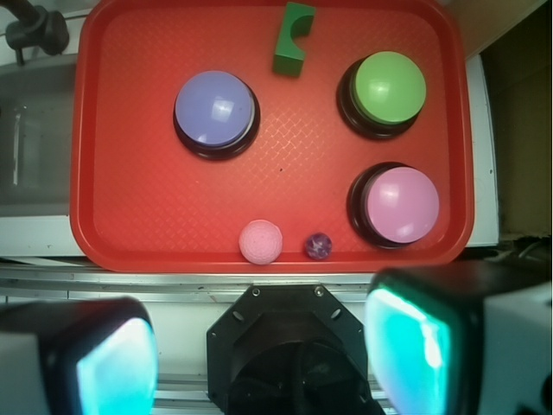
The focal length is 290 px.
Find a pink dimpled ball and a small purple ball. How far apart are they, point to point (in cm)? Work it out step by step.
Pink dimpled ball: at (260, 241), depth ≈ 26.4 cm
Small purple ball: at (319, 246), depth ≈ 27.4 cm
Offset across the image ≈ 5.7 cm
Depth offset = 27.4 - 26.4 = 1.0 cm
Distance = sqrt(offset across the image^2 + depth offset^2) = sqrt(5.7^2 + 1.0^2) = 5.8 cm
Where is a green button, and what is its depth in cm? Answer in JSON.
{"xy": [389, 86], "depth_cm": 26.2}
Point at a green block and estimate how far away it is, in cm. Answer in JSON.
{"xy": [284, 47], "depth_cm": 27.3}
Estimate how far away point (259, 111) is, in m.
0.288
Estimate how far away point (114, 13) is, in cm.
29.0
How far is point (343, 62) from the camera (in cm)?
29.7
